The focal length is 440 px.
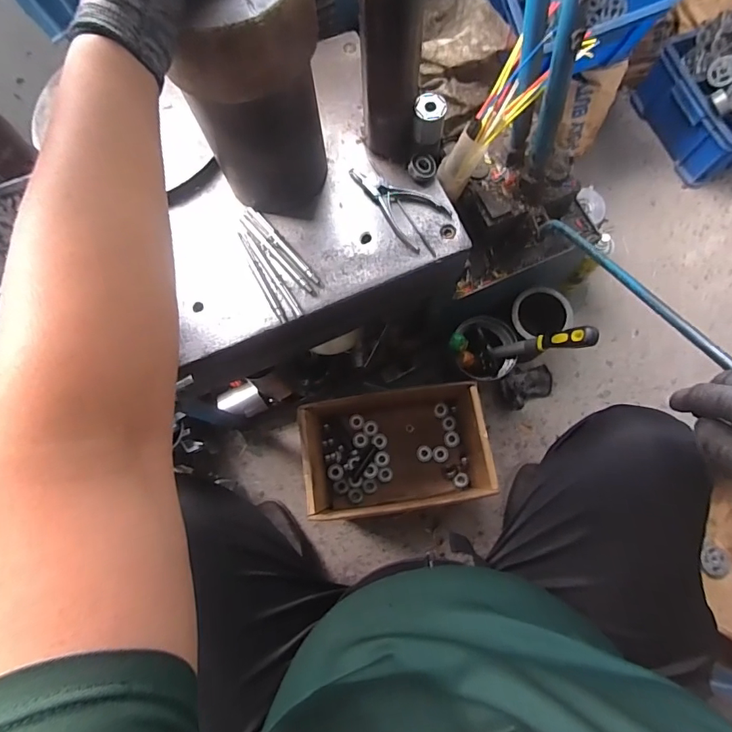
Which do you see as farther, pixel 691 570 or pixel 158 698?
pixel 691 570

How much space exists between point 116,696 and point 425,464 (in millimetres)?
748

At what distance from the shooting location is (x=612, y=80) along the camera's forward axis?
936 mm

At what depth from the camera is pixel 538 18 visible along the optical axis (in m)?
0.50

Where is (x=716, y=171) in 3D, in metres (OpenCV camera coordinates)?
(0.811, -0.449, 1.027)

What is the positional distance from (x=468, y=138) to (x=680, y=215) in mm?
758

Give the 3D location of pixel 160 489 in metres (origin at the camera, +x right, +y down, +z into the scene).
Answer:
(-0.115, 0.069, 0.248)

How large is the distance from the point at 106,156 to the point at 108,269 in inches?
2.87

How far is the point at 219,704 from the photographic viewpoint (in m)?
0.41

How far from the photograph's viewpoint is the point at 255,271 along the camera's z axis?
54.6 cm

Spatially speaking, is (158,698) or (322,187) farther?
(322,187)

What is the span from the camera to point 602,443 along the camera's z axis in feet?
1.58

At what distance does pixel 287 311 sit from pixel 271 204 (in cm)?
14.1

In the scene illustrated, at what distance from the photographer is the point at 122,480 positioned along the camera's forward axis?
22.4cm

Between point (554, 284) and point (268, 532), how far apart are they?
0.73 metres

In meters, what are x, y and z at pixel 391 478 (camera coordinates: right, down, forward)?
(0.051, 0.225, 0.889)

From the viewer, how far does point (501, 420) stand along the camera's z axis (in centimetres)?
93.2

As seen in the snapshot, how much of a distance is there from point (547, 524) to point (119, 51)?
1.866 ft

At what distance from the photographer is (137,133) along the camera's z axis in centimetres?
28.6

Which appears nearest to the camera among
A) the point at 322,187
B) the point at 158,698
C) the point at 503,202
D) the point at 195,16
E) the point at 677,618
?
the point at 158,698

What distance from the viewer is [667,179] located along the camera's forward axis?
1073 millimetres

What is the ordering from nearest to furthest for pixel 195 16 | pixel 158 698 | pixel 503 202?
pixel 158 698 < pixel 195 16 < pixel 503 202

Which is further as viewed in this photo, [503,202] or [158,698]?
[503,202]
